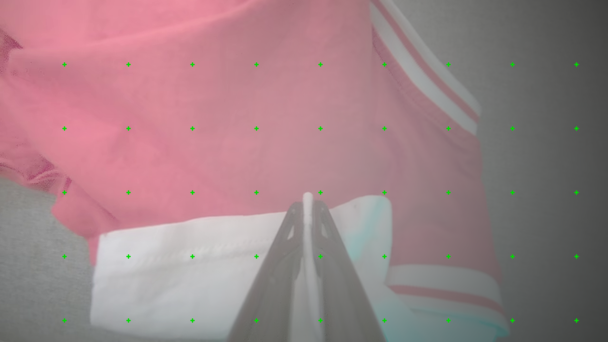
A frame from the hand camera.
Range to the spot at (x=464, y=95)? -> ~4.2 inches.
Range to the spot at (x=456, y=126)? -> ~4.1 inches.
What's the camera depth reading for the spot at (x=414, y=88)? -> ~4.3 inches.
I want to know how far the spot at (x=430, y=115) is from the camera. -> ~4.2 inches.
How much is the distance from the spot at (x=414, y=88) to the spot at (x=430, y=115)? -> ~0.6 inches.
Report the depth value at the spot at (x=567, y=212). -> ~4.6 inches.
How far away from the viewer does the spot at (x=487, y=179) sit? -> ~4.6 inches.
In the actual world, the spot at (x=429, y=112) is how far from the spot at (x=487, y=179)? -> ~1.9 inches.
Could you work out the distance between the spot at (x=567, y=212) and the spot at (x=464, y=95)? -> ~3.4 inches.
